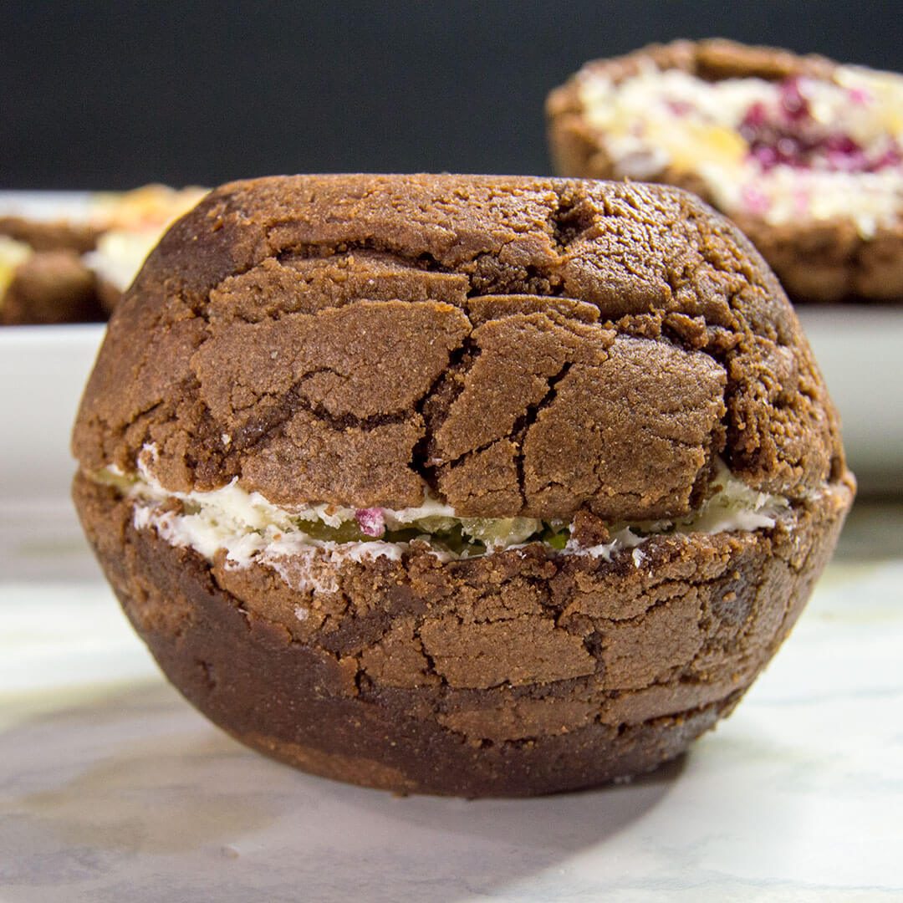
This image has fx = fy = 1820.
(1) Estimate how far from the lens the cracked chocolate cookie top is. Use metres.
Solution: Looks like 0.159 m.
(2) What is the Euclidean distance between the chocolate sandwich cookie at pixel x=458, y=473 and the white cream filling at pixel x=318, y=560 (metres)?
Solution: Just about 0.016 m.
(3) Let me know the depth of the chocolate sandwich cookie at pixel x=458, y=473. Use metres.
Solution: I'd estimate 0.158 m.
(4) Estimate depth: the bottom chocolate cookie half. Use metres.
Solution: I'd estimate 0.163 m.
(5) What's the camera's distance to the white cream filling at pixel x=318, y=560 (metres)?
Solution: 0.163 m, roughly.
(6) What's the distance between the bottom chocolate cookie half at pixel x=470, y=650 and the cracked chocolate cookie top at pixel x=458, y=349 (metres)?
Solution: Estimated: 0.027 m.
